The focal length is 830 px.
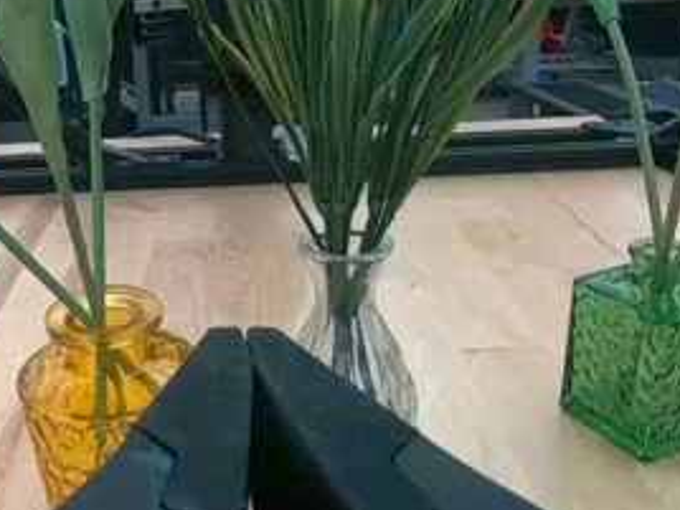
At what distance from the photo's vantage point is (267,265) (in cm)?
59.2

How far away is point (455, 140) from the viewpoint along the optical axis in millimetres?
824

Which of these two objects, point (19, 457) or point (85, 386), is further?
point (19, 457)

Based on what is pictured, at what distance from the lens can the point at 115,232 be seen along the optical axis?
64.7cm

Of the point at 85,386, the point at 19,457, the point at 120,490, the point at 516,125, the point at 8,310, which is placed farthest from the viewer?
the point at 516,125

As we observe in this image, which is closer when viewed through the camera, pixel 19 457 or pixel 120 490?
pixel 120 490

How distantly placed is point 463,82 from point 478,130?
59.4cm

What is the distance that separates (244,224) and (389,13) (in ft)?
1.458

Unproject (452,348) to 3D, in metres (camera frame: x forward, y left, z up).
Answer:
(0.486, -0.060, -0.053)

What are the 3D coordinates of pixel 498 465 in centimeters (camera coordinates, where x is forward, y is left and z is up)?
(39.1, -6.8, -9.4)

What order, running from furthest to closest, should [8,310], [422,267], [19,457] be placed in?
[422,267] → [8,310] → [19,457]

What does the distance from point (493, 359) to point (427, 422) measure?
0.076m

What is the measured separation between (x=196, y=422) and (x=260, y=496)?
0.063ft

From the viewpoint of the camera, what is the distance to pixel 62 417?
302 mm

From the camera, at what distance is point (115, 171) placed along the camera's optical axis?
736 millimetres

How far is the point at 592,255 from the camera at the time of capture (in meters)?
0.611

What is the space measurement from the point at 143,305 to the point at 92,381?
3.7 centimetres

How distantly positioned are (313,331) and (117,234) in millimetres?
343

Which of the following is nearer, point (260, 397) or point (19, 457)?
point (260, 397)

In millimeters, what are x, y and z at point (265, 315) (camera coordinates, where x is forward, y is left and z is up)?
(520, 49, -38)

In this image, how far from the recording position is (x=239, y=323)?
1.668 ft

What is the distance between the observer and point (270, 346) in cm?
9.9

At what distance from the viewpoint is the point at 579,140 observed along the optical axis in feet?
2.689
